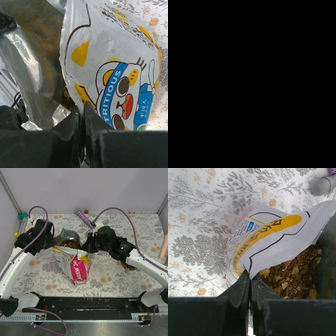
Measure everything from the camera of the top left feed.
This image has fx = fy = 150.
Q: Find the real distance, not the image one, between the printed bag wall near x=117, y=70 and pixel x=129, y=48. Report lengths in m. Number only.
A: 0.034
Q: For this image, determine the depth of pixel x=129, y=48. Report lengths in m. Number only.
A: 0.183
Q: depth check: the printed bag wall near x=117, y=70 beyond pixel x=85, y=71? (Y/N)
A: Y
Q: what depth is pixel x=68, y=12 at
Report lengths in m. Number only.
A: 0.129
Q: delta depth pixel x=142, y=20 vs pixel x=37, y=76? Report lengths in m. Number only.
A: 0.196
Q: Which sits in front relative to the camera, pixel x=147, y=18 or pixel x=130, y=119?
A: pixel x=130, y=119
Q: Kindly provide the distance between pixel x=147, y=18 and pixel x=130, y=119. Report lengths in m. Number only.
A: 0.287
